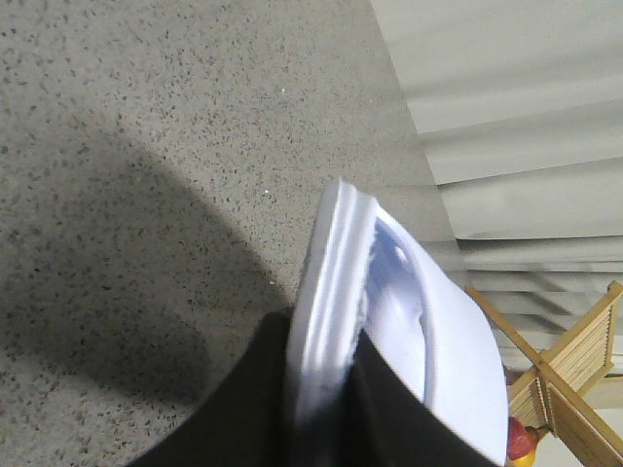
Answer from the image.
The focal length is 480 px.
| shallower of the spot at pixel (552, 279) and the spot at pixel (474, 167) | the spot at pixel (474, 167) |
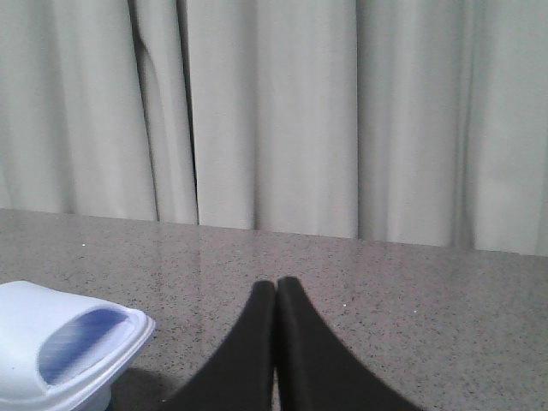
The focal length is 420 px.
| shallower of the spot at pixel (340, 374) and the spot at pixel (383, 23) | the spot at pixel (340, 374) |
